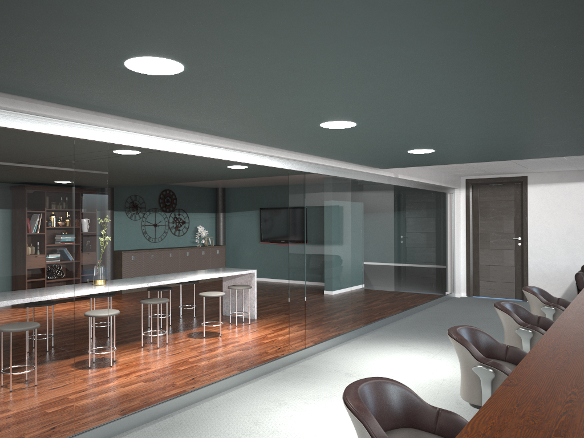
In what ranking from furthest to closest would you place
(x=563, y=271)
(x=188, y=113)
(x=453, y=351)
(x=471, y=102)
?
(x=563, y=271) → (x=453, y=351) → (x=188, y=113) → (x=471, y=102)

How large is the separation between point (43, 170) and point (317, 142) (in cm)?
214

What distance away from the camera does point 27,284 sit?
281 cm

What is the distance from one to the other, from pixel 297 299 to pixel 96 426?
231 cm

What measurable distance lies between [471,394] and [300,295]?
2548mm

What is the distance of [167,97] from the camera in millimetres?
2689

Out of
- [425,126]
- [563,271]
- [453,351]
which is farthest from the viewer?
[563,271]

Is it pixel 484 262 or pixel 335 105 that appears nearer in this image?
pixel 335 105

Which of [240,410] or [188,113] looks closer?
[188,113]

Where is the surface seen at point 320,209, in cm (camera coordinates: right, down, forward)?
(30, -11, 537)

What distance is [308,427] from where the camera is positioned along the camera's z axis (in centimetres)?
337

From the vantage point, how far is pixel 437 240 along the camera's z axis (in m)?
8.44

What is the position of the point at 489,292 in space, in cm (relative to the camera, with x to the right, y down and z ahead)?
(352, 132, 902)

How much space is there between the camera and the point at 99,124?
3.09 metres

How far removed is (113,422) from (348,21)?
2.83 meters

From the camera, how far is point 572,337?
2.85 meters

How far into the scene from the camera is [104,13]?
161 centimetres

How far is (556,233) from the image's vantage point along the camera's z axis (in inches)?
330

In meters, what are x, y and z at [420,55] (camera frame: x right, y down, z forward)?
(0.51, -0.66, 2.02)

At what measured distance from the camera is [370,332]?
247 inches

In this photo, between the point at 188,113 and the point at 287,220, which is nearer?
the point at 188,113

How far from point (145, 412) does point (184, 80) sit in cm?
229

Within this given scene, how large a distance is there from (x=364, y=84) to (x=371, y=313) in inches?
172
